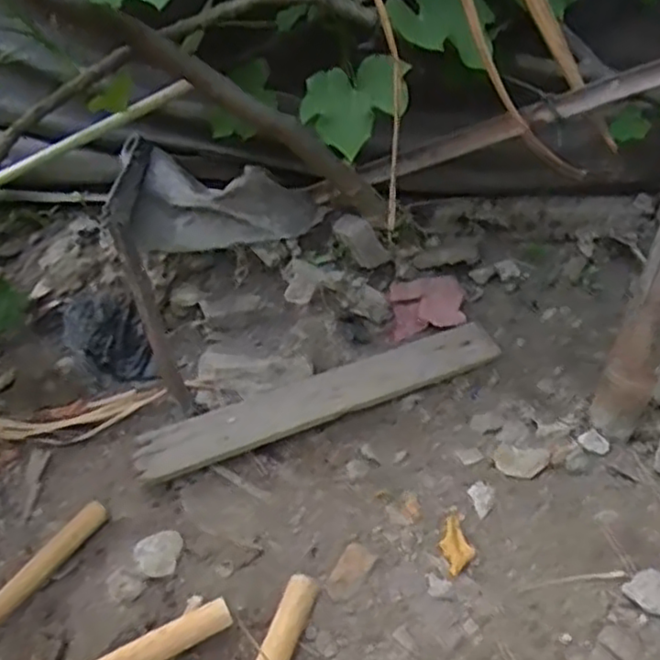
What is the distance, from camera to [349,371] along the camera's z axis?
3.773 ft

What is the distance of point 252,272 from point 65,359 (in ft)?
1.22

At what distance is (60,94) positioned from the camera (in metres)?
0.91

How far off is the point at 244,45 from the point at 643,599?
97.9 centimetres

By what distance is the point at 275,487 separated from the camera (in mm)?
1023

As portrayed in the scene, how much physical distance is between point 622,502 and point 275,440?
49.9 centimetres

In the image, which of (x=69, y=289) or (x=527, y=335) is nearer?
(x=527, y=335)

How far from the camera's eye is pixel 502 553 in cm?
91.1

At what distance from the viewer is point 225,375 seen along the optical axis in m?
1.12

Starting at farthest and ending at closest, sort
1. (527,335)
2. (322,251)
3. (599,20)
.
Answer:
(322,251), (527,335), (599,20)

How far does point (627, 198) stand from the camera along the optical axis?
1.25 m

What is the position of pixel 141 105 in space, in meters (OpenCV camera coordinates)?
(-0.310, -0.368, 1.146)

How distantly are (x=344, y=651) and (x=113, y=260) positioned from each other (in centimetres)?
84.8

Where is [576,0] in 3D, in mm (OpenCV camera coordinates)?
(343, -460, 973)

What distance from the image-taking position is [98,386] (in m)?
1.23

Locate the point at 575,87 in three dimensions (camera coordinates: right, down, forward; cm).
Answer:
(33.7, -33.3, 95.8)

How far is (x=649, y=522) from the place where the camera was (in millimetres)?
910

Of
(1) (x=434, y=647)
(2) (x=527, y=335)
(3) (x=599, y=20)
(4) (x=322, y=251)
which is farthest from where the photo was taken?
(4) (x=322, y=251)

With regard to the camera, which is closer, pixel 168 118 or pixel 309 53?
pixel 309 53

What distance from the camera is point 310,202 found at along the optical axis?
52.65 inches

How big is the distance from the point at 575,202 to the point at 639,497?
58.0cm

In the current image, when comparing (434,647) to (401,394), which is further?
(401,394)

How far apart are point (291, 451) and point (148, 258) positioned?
490 millimetres
